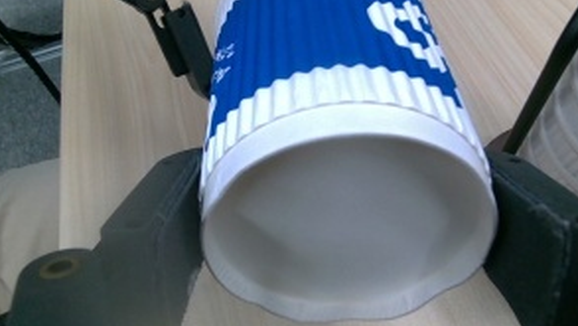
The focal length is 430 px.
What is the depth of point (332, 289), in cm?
8.9
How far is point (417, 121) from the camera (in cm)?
6.9
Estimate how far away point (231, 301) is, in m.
0.22
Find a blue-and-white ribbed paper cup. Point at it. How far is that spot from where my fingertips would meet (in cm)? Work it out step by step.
Where the fingertips would meet: pixel (332, 176), depth ≈ 11.2 cm
Blue-and-white ribbed paper cup: pixel (350, 214), depth ≈ 7.9 cm
Ahead = object depth − fingertip depth = 7.9 − 11.2 = -3.3 cm
Right of the fingertips ≈ 0.1 cm
Down from the fingertips ≈ 0.5 cm
Distance = √(ahead² + right² + down²) = √((-3.3)² + 0.1² + 0.5²) = 3.3 cm
